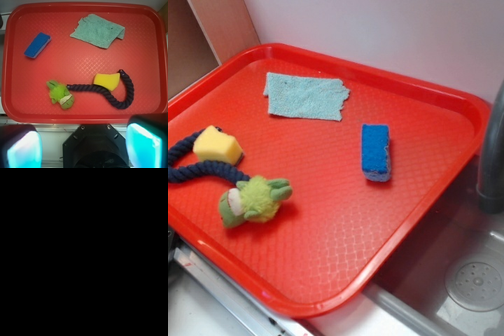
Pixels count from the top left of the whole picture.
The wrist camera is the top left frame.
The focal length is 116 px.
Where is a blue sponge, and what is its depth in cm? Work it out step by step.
Location: (38, 44)
Endpoints: (28, 56), (46, 34)
Size in pixels = √((46 − 28)² + (56 − 34)²) = 28 px
True size ≈ 6.8 cm
Depth = focal length × true size / size in pixels = 116 × 6.8 / 28 = 28.2 cm
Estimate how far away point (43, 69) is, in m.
0.284
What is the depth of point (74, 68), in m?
0.284
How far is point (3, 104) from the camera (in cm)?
26.3
